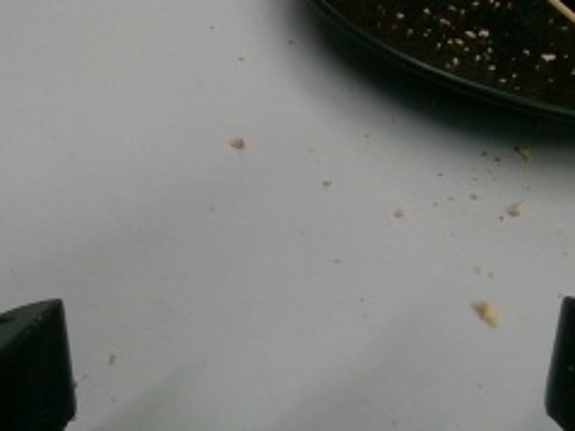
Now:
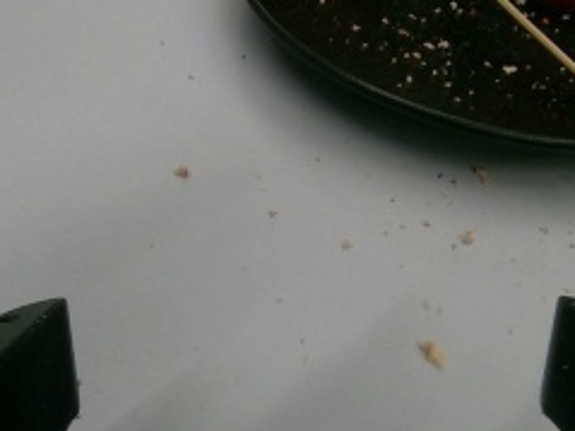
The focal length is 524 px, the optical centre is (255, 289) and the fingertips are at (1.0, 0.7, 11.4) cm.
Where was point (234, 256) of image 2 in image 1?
[291, 221]
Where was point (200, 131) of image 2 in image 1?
[253, 107]
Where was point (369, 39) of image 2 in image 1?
[413, 26]
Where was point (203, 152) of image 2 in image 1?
[257, 127]
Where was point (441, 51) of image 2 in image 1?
[482, 39]
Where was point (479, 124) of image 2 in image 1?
[528, 100]
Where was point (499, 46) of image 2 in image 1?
[537, 36]
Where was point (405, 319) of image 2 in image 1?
[457, 283]
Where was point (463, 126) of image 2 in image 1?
[512, 102]
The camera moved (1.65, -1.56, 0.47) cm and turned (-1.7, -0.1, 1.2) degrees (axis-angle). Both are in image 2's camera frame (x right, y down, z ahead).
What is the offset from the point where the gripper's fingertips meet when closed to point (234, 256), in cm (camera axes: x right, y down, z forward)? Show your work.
Same point in image 1: (291, 221)
Lens distortion: small
Without the rotation = (291, 221) rotated by (1.7, 0.1, -1.2) degrees = (290, 204)
Shift in x = 290 - 234 = 56 px
Pixels from centre = 290 - 255 = 35 px
Depth = (focal length · move right - pixels from centre · move ahead) / shift = (524 · 1.65 - 35 · 0.47) / 56 = (864.6 - 16.45) / 56 = 848.15 / 56 = 15.1 cm
Right of the camera = (x - centre x) · depth / focal length = (234 - 255) · 15.1 / 524 = -0.6 cm
Down from the camera = (y - centre y) · depth / focal length = (256 - 289) · 15.1 / 524 = -1.0 cm
Offset = (right, down, depth) - fingertips = (-0.6, -1.0, 15.1) - (1.0, 0.7, 11.4) = (-1.6, -1.7, 3.7) cm
Would closing now pinch that exact spot? no
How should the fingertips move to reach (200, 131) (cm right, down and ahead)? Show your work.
Same point in image 1: (253, 107)
Lens distortion: small
Without the rotation = (253, 107) rotated by (1.7, 0.1, -1.2) degrees = (250, 89)
Shift in x = 250 - 200 = 50 px
Pixels from centre = 250 - 255 = -5 px
Depth = (focal length · move right - pixels from centre · move ahead) / shift = (524 · 1.65 - (-5) · 0.47) / 50 = (864.6 - (-2.35)) / 50 = 866.95 / 50 = 17.3 cm
Right of the camera = (x - centre x) · depth / focal length = (200 - 255) · 17.3 / 524 = -1.8 cm
Down from the camera = (y - centre y) · depth / focal length = (131 - 289) · 17.3 / 524 = -5.2 cm
Offset = (right, down, depth) - fingertips = (-1.8, -5.2, 17.3) - (1.0, 0.7, 11.4) = (-2.8, -5.9, 5.9) cm
Would closing now pinch that exact spot? no
